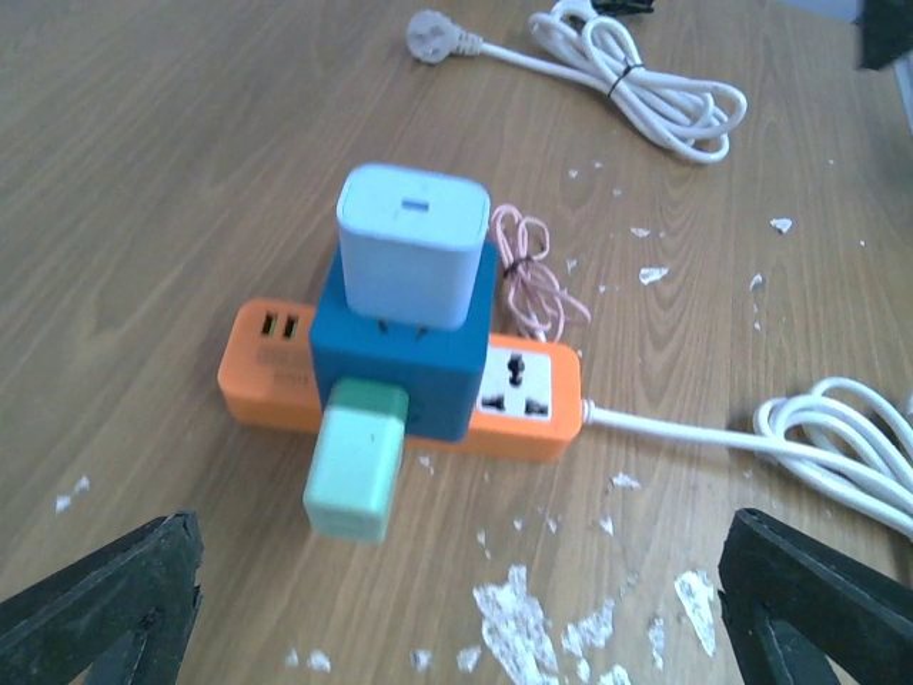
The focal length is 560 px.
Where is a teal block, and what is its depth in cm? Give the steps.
Pixel: (350, 485)
Edge pixels: (339, 536), (372, 381)
Size in the image = sqrt((372 - 339)^2 + (536 - 381)^2) = 158 px
Actual size: about 5.2 cm
Depth = focal length * actual size / size in the image = 560 * 5.2 / 158 = 18.4 cm
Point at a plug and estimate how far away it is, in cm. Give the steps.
Pixel: (435, 39)
Edge pixels: (408, 25), (466, 55)
Size in the image = sqrt((466 - 408)^2 + (55 - 25)^2) = 65 px
Actual size: about 4.8 cm
Depth = focal length * actual size / size in the image = 560 * 4.8 / 65 = 41.4 cm
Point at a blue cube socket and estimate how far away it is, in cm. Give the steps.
Pixel: (435, 364)
Edge pixels: (314, 320), (486, 344)
Size in the image = sqrt((486 - 314)^2 + (344 - 320)^2) = 174 px
Actual size: about 5.7 cm
Depth = focal length * actual size / size in the image = 560 * 5.7 / 174 = 18.3 cm
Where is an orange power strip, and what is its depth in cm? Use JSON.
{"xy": [267, 384], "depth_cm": 23.5}
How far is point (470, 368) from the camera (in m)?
0.181
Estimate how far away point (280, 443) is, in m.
0.255
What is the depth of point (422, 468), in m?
0.259
